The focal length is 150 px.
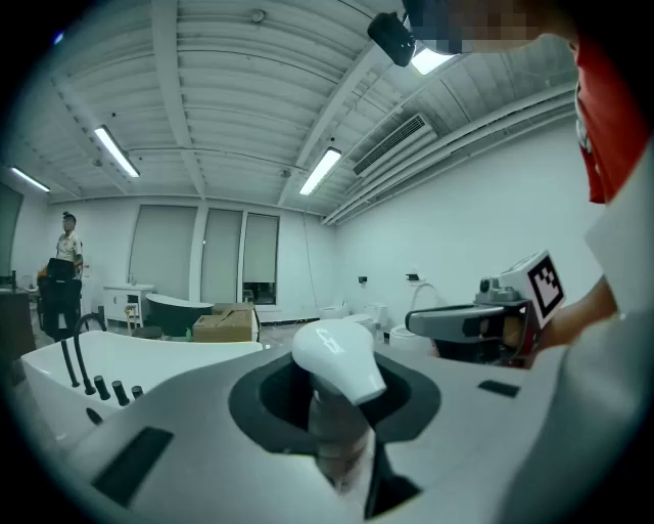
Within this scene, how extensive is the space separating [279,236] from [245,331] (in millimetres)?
2406

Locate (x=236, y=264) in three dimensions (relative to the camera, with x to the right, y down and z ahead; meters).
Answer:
(-2.059, 0.063, 3.175)

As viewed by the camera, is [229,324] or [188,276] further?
[188,276]

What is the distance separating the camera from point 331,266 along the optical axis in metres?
4.159

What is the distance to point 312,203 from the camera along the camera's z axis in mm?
3736

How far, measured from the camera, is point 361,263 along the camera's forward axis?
3.346 m

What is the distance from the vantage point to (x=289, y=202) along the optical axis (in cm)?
353.2

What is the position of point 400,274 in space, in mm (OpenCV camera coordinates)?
(1216, 221, 2467)

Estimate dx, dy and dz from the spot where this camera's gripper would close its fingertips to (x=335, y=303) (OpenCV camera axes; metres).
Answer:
(0.181, 0.995, 3.681)

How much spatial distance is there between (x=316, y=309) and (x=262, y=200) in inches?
117.17

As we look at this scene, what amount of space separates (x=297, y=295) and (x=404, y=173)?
3.326 metres

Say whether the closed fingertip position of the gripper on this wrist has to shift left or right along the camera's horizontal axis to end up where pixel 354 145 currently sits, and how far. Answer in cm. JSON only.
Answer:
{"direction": "right", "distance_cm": 35.9}

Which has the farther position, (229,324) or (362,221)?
(362,221)

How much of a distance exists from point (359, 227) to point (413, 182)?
5.059 ft

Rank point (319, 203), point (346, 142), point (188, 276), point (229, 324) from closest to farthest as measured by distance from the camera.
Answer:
point (229, 324)
point (346, 142)
point (188, 276)
point (319, 203)

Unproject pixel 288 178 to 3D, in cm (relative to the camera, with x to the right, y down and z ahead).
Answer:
(-68.3, -144.2, 244.2)

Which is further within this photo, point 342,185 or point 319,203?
point 319,203

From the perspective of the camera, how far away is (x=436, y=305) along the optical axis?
1846 millimetres

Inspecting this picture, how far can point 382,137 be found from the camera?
1766 millimetres

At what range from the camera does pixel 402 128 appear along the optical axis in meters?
1.443

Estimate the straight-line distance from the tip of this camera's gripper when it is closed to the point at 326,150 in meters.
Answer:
2.212

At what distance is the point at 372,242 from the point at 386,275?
77.4 centimetres

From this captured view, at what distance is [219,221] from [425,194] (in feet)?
13.641

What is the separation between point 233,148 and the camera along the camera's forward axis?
6.078 feet

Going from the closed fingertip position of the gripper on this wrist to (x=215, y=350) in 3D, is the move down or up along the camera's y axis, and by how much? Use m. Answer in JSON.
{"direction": "down", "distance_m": 0.552}

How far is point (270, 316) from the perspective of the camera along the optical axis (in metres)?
3.351

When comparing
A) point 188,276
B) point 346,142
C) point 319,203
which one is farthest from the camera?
point 319,203
